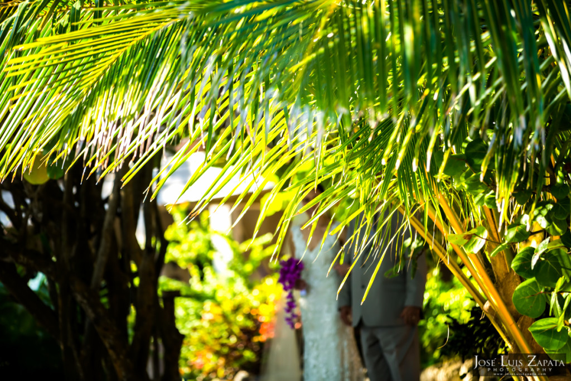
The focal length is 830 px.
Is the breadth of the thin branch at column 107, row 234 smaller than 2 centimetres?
no
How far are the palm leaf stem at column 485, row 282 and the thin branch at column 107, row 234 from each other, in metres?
approximately 2.330 metres
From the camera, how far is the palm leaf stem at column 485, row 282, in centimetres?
approximately 305.3 centimetres
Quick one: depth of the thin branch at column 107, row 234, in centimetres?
approximately 460.5 centimetres
